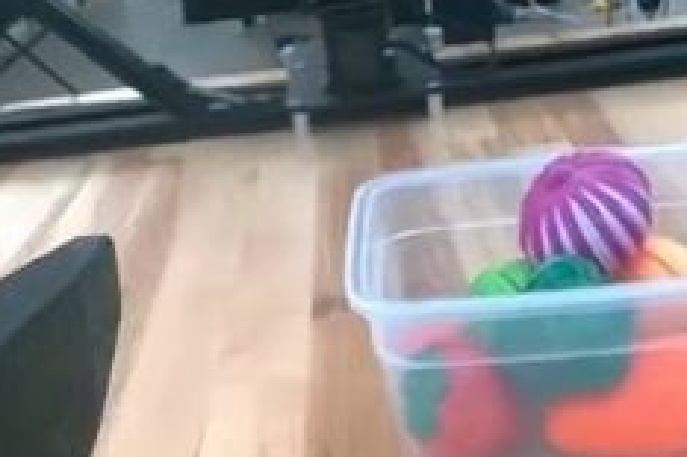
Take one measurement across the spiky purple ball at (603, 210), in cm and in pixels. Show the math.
Actual size ≈ 5.0 cm
Opposite edges: (520, 210), (650, 210)
Size in pixels = 650 - 520 = 130 px
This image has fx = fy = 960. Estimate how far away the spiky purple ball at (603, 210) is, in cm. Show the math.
Distance from the camera = focal length * actual size / size in pixels = 960 * 5.0 / 130 = 36.9 cm
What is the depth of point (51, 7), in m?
0.754
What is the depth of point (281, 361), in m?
0.454
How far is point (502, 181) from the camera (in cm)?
42.0
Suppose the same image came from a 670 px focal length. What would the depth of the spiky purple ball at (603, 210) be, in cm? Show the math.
Distance from the camera = focal length * actual size / size in pixels = 670 * 5.0 / 130 = 25.8 cm
